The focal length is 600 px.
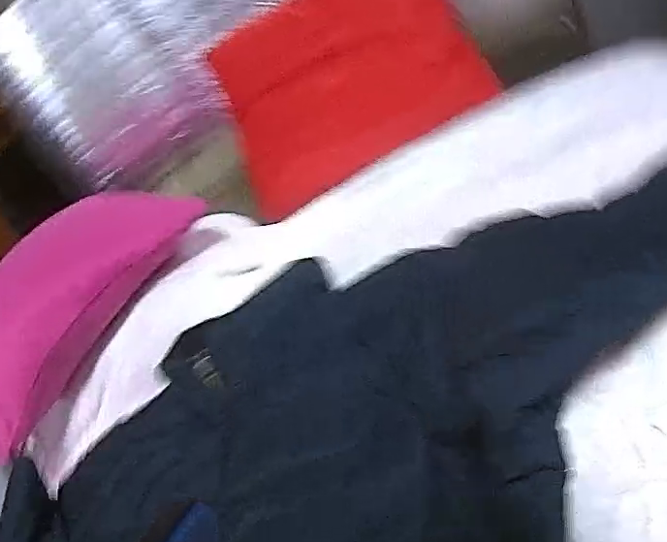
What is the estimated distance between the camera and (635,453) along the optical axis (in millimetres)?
255

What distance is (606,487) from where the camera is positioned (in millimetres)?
251

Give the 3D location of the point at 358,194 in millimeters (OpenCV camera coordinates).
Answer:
(28, -91, 708)

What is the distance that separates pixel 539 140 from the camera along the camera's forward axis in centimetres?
56.5

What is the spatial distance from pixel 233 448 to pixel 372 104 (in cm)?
54.3

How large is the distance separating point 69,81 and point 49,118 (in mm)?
87

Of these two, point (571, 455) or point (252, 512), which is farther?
point (252, 512)

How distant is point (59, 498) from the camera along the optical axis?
1.762 ft

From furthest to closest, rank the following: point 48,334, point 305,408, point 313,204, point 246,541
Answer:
point 313,204 → point 48,334 → point 305,408 → point 246,541

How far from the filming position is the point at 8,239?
101.0cm

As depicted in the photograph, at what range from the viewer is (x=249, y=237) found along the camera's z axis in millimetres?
791

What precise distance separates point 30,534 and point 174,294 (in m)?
0.343

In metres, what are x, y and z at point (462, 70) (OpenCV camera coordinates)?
(0.173, -0.288, 0.800)

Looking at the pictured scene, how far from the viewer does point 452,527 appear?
267mm

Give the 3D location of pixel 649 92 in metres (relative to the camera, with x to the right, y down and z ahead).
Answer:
(0.308, -0.189, 0.523)

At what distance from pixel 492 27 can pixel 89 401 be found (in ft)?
2.772

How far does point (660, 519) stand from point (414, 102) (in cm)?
67.2

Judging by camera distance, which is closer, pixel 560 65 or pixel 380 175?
pixel 380 175

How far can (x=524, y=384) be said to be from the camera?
26.4 cm

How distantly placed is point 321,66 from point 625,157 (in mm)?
533

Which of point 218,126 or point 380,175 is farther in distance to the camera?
point 218,126

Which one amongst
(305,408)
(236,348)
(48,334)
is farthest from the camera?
(48,334)

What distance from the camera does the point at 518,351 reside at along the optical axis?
0.270 meters
